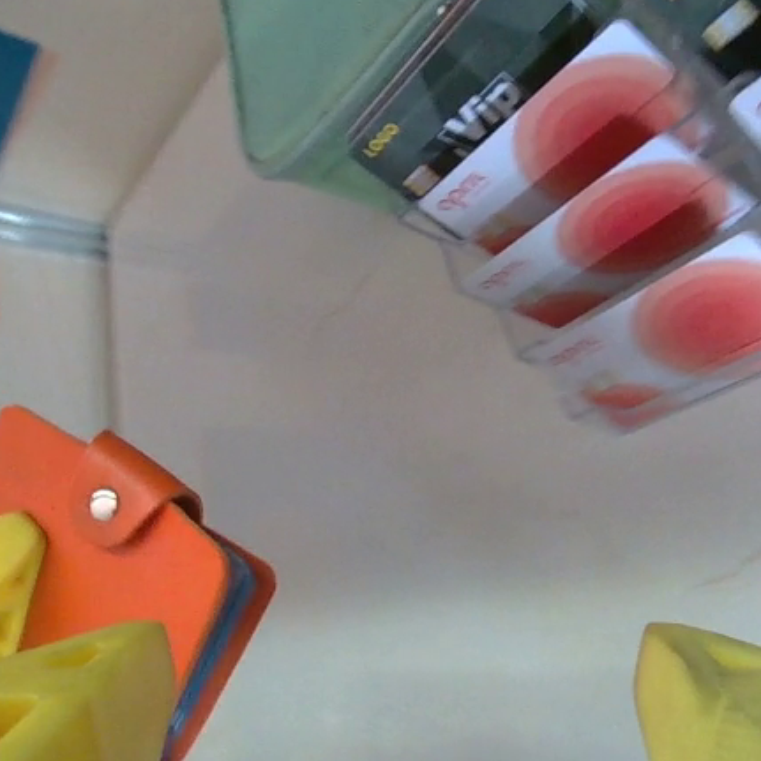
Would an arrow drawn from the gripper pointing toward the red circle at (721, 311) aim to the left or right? right
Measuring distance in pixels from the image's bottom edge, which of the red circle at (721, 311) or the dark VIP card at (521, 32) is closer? the red circle
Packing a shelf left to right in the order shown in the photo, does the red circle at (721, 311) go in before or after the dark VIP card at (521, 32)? after
